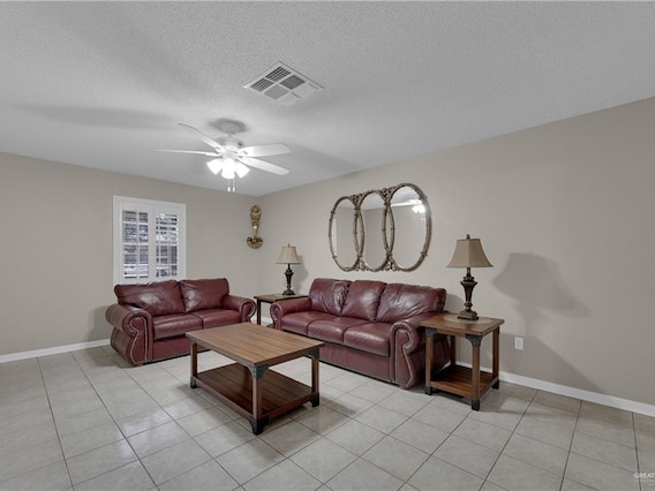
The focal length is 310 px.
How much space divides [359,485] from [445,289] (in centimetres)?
237

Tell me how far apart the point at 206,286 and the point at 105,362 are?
1539 millimetres

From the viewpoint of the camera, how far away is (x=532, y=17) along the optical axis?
1.67 meters

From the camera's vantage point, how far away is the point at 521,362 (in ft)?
10.1

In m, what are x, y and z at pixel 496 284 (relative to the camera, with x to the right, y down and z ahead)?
(1.77, 0.41, 3.26)

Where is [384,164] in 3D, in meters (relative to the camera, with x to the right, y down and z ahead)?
(0.78, -1.11, 4.25)

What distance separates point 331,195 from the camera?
195 inches

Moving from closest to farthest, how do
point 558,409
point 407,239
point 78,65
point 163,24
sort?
point 163,24, point 78,65, point 558,409, point 407,239

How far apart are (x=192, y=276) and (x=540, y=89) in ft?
17.5

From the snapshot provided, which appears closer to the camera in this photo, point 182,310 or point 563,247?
point 563,247

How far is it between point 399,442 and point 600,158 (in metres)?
2.89

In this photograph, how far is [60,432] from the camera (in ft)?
7.45

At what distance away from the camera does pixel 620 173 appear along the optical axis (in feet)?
8.58

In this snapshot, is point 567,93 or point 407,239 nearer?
point 567,93

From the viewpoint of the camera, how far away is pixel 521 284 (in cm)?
309

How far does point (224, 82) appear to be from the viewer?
2265 mm

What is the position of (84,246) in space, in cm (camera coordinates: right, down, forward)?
(-339, 1, 440)

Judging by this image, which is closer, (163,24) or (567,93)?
(163,24)

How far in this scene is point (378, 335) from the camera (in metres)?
3.15

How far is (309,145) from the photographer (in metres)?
3.56

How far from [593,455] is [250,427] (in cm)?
230

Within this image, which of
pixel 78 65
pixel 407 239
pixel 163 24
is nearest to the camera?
pixel 163 24

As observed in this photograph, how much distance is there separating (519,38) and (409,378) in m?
2.74
